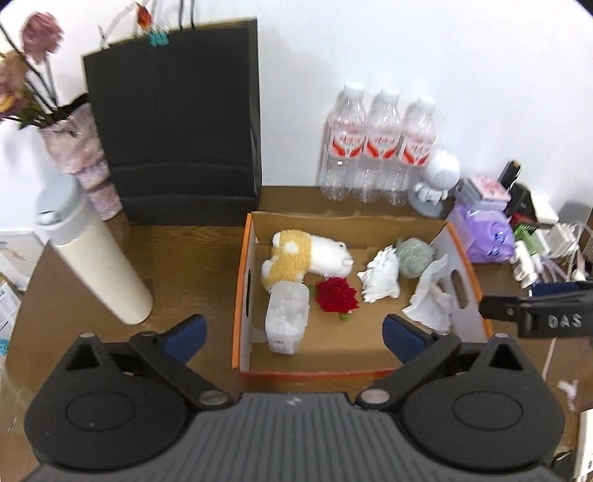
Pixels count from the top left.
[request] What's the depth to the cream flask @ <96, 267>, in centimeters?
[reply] 24.2 centimeters
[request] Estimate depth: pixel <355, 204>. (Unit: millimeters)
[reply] 531 millimeters
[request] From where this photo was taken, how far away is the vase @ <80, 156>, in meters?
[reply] 0.336 meters
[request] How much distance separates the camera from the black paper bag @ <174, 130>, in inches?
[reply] 13.0 inches
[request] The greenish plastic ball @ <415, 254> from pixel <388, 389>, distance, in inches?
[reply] 14.2 inches
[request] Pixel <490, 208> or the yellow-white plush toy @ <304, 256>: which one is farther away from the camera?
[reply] Pixel <490, 208>
